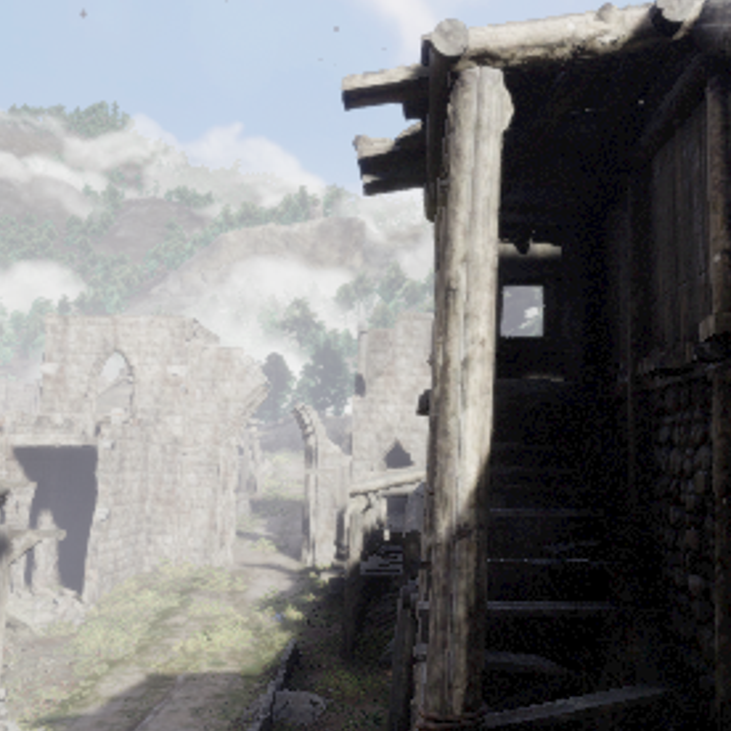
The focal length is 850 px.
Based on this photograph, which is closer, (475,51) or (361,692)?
(475,51)

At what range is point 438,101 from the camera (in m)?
7.63

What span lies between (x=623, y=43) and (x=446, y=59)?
4.98 ft

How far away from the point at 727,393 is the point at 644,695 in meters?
2.80

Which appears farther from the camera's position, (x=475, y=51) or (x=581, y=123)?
(x=581, y=123)

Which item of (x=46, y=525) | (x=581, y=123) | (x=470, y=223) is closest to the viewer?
(x=470, y=223)

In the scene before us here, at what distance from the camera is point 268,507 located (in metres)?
51.4

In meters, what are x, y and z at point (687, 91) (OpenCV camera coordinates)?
(2.90, -2.46, 7.21)

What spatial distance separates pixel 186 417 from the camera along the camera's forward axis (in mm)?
37568

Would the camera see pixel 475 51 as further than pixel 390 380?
No

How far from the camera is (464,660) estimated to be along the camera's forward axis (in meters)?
6.18

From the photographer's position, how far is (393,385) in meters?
37.5

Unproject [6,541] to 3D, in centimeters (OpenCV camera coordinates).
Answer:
(-787, 390, 2024)

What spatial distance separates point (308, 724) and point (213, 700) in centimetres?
278

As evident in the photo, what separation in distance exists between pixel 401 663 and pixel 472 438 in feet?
27.0

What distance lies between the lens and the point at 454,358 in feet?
21.4

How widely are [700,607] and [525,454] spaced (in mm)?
4210

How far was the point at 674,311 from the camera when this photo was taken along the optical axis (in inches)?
307

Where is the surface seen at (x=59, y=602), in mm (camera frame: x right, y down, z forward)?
(-10061, 7919, 30305)

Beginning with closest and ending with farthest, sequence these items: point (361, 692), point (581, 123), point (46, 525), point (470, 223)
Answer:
1. point (470, 223)
2. point (581, 123)
3. point (361, 692)
4. point (46, 525)

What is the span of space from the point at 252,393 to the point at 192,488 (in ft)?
15.6

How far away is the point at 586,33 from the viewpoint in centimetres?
679

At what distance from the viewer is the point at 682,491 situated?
24.2 feet
